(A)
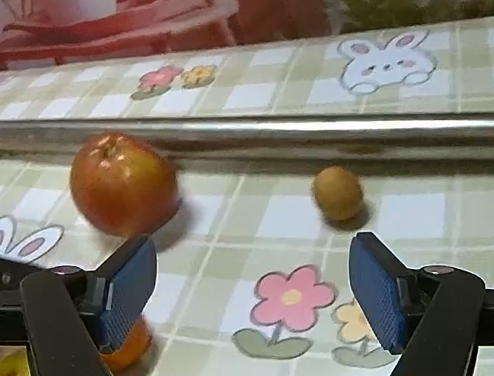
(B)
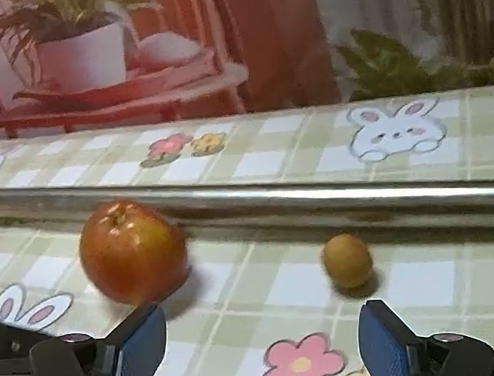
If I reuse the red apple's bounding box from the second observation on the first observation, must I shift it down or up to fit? Up
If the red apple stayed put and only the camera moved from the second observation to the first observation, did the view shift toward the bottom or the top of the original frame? The bottom
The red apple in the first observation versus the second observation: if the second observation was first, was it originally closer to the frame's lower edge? Yes
